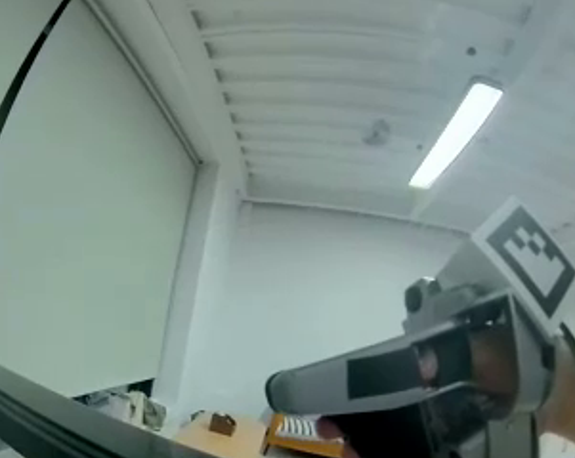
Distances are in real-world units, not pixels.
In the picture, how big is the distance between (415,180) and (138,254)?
2.278m

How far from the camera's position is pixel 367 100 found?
7.744ft

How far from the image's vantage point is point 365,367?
13.2 centimetres

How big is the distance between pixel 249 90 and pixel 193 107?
0.517 meters

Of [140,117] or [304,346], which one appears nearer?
[140,117]

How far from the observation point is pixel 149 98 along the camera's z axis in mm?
1851

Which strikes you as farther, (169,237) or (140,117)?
(169,237)

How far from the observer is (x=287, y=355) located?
3.179m

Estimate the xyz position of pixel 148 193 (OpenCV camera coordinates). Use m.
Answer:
(-0.926, -0.286, 1.885)

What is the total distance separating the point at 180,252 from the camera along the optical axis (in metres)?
2.440

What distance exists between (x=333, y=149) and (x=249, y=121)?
2.777ft

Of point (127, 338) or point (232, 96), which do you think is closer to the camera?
point (127, 338)

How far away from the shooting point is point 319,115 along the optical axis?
8.537ft

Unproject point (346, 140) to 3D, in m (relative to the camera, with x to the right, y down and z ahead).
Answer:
(0.553, -0.827, 2.866)

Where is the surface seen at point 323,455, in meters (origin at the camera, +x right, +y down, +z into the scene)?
(0.478, 2.088, 2.242)

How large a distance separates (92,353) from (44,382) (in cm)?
37.1

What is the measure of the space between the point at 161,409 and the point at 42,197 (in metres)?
1.517

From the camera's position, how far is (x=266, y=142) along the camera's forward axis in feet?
9.912

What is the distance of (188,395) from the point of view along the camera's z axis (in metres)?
2.199

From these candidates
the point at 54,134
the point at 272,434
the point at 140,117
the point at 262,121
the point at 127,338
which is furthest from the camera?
the point at 262,121

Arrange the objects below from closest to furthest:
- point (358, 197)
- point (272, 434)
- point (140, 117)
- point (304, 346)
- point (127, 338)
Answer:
point (127, 338) → point (140, 117) → point (272, 434) → point (304, 346) → point (358, 197)

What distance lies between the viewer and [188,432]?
1.362 m

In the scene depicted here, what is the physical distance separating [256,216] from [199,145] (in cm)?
144.3
